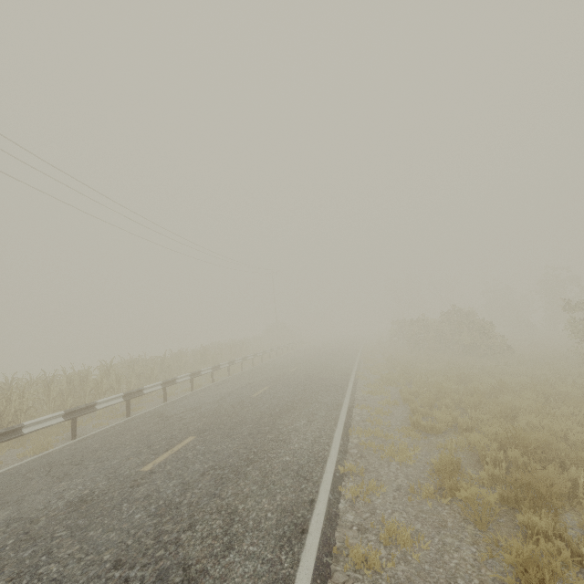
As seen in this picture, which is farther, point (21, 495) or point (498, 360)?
point (498, 360)

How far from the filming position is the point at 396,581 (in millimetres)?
3350

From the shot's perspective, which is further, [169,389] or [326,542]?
[169,389]

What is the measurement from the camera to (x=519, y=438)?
561 cm

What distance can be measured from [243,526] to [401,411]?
677 cm

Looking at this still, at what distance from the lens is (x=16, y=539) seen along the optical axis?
4035 millimetres

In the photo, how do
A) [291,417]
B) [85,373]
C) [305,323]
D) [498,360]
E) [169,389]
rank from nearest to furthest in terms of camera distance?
[291,417] → [85,373] → [169,389] → [498,360] → [305,323]

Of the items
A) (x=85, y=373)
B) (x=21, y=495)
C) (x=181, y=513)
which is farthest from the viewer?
(x=85, y=373)

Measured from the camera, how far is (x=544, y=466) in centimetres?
514

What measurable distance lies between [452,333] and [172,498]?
73.3 ft

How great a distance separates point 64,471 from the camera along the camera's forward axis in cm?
611

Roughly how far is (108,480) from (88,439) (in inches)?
134

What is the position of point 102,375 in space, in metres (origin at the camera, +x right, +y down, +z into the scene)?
(-7.39, 3.26, 11.40)

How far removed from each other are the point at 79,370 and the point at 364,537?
44.7 feet

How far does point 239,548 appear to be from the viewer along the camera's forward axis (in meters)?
3.71

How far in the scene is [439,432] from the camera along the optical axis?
24.3 feet

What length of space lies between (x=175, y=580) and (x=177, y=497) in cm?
168

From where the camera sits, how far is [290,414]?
901 cm

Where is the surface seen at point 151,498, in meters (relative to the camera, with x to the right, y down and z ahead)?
(-2.32, 3.43, 4.84)

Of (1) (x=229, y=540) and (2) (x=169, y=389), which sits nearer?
(1) (x=229, y=540)

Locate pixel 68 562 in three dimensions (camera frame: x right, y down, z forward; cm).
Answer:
(-273, 331, 357)

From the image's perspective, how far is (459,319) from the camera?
21891 millimetres
